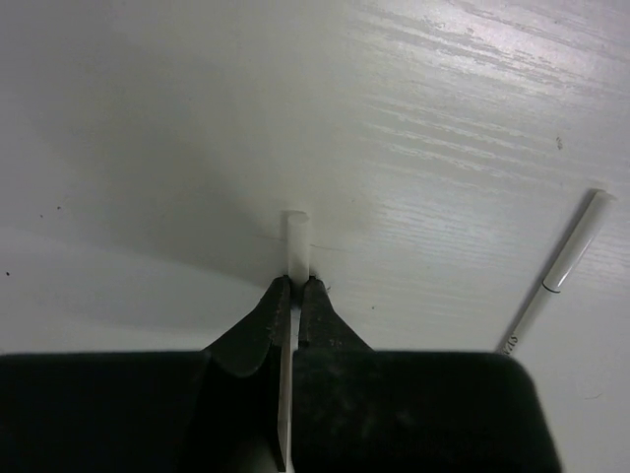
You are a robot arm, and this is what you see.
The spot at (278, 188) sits 12.8 centimeters from the camera.
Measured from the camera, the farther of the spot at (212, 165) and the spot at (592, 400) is the spot at (592, 400).
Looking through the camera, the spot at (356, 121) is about 11.6 centimeters away.
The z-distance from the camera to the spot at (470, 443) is 2.9 centimeters.
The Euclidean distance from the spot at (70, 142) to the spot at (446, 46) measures 11.5 centimeters.
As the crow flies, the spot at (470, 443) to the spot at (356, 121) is 10.0 centimeters.
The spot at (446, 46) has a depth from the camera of 10.5 centimeters.
